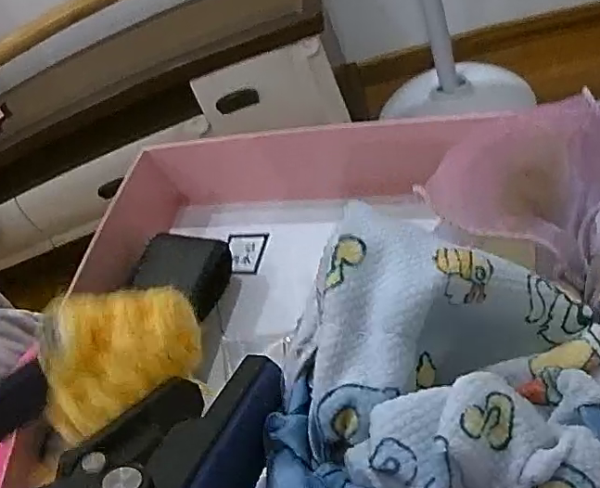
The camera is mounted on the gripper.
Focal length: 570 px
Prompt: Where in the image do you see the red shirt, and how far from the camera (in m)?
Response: can't see any red shirt

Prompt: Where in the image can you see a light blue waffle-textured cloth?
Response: x=477, y=388

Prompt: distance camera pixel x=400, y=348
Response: 0.109 meters

